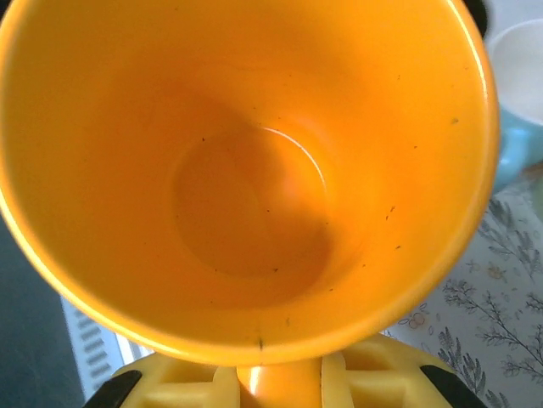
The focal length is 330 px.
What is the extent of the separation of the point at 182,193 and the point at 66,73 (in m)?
0.057

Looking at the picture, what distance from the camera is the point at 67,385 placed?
281 mm

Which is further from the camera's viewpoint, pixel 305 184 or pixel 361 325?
pixel 305 184

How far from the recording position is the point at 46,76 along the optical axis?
0.207 feet

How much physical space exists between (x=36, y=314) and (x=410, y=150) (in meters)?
0.361

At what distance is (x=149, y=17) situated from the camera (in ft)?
0.251

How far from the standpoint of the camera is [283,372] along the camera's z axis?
6.1 centimetres

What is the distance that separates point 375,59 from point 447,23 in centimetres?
2.1

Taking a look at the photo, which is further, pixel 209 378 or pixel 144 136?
pixel 144 136

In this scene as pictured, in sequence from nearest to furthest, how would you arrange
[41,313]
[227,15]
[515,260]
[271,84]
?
[227,15]
[271,84]
[515,260]
[41,313]

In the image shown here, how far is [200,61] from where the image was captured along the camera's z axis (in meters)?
0.096

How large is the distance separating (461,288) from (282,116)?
0.230 meters

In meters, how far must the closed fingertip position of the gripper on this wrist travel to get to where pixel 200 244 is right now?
0.042

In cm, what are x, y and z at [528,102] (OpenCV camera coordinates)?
(19.6, -7.8, 25.3)

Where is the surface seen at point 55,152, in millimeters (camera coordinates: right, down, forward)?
(-44, -10, 66)

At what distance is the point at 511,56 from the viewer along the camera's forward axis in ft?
0.777

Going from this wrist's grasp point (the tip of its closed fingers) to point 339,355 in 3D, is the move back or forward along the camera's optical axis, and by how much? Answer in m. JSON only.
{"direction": "back", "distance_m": 0.024}

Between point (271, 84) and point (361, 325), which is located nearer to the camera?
point (361, 325)

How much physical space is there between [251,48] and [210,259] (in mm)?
69

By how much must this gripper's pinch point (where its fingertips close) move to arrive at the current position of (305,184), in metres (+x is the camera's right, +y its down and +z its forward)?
(0.011, -0.043, 0.032)

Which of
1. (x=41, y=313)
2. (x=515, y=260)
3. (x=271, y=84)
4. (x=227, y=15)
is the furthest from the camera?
(x=41, y=313)

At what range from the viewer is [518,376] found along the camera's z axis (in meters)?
0.241

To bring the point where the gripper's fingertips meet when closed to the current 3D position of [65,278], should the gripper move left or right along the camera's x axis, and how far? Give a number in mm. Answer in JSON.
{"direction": "left", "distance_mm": 33}

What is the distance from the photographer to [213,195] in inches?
4.83

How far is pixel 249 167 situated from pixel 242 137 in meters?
0.012

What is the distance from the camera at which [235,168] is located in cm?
12.5

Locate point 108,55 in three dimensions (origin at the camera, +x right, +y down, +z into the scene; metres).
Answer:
(-0.039, -0.034, 0.076)
